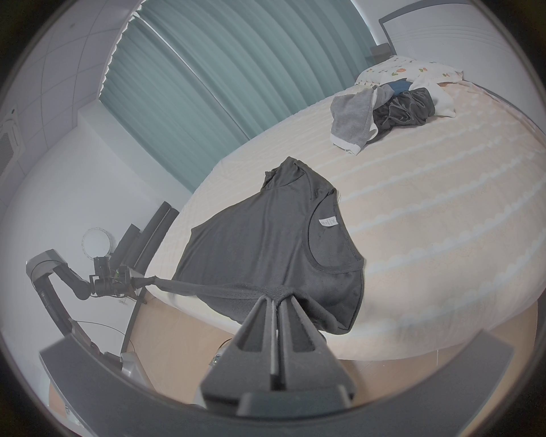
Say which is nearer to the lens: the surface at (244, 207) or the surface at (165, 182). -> The surface at (244, 207)
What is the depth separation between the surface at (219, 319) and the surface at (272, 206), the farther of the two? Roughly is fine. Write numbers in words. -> Twelve centimetres
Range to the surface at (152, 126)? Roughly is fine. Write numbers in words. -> One hundred fifty-four centimetres
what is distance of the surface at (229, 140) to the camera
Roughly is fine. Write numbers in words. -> One hundred sixty-eight centimetres
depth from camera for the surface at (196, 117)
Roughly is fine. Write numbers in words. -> One hundred forty-six centimetres
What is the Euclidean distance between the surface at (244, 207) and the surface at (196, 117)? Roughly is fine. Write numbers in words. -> One hundred seventy-five centimetres
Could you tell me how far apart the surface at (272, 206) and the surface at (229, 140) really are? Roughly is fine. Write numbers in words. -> One hundred sixty-seven centimetres
